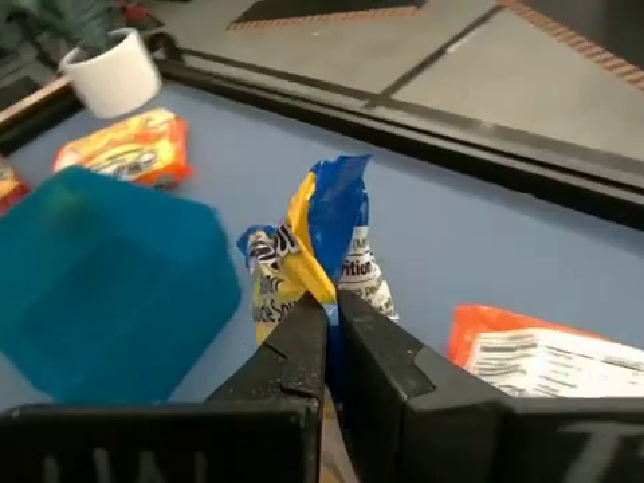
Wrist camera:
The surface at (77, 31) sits 47.0 cm from the camera.
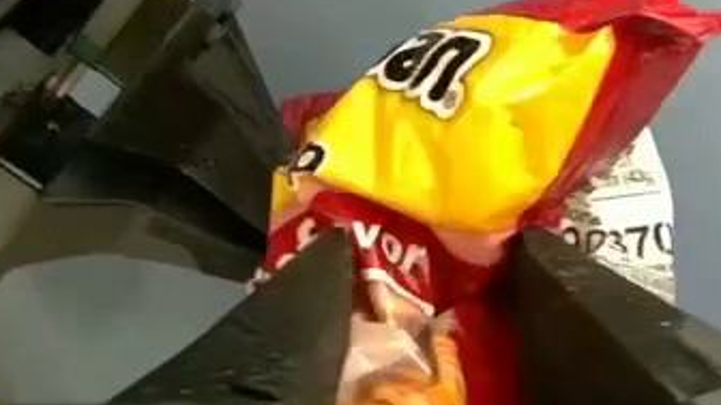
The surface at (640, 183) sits 10.4 cm from the camera.
